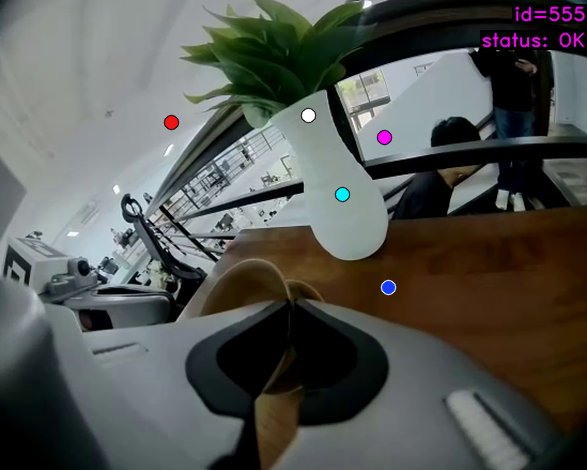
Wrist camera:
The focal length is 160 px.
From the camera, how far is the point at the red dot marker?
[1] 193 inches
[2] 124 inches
2
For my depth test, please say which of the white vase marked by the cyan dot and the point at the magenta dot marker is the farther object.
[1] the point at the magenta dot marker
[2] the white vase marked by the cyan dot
1
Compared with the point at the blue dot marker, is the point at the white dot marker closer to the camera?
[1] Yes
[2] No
1
